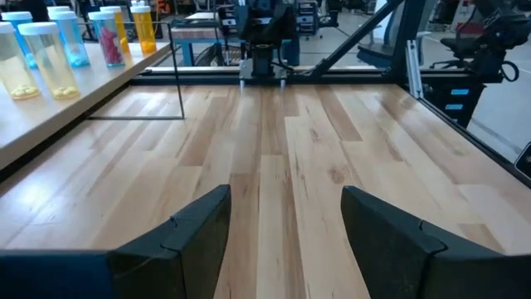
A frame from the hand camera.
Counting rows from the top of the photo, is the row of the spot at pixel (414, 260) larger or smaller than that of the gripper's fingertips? Larger.
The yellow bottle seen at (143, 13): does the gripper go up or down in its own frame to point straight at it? Up.
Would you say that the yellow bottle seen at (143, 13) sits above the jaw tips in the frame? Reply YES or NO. YES.
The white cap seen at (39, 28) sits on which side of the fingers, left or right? Left.
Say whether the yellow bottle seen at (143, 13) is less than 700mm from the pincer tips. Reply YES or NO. YES.
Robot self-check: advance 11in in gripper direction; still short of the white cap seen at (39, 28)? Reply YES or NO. NO.
